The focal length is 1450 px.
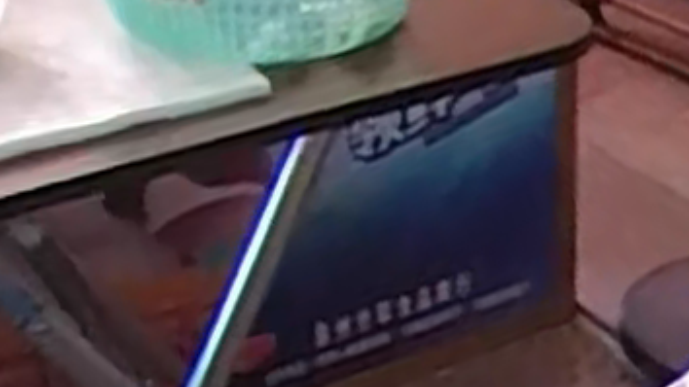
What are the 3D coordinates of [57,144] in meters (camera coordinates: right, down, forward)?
(-0.161, -0.027, 0.811)

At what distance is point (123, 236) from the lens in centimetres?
149.1

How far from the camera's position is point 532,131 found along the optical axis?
1.646 metres

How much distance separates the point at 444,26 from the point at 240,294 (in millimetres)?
210

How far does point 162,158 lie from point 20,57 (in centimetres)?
16.5

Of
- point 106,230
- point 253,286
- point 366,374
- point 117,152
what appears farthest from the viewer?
point 366,374

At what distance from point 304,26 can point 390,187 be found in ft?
2.554

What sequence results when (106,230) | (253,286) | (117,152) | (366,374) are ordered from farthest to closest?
1. (366,374)
2. (106,230)
3. (253,286)
4. (117,152)

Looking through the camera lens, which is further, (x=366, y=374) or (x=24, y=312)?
(x=366, y=374)

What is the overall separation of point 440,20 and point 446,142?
721 millimetres

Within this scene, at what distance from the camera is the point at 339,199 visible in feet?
5.323

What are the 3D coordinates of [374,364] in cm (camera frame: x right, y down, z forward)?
(3.5, 20.2, 171.6)

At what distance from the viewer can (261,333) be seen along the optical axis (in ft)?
5.268

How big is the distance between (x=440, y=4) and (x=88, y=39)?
23.3 centimetres

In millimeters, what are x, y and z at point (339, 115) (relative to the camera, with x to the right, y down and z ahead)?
(-3, -43, 801)

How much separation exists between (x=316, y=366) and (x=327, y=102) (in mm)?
874

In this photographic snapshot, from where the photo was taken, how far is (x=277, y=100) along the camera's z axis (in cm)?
84.7

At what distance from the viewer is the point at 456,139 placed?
5.320 ft

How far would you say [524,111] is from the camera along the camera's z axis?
1.621 meters

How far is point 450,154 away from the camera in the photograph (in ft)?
5.381

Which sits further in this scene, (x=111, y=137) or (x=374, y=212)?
(x=374, y=212)

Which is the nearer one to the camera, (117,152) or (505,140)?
(117,152)

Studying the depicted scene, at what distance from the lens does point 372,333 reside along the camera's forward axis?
1685 millimetres
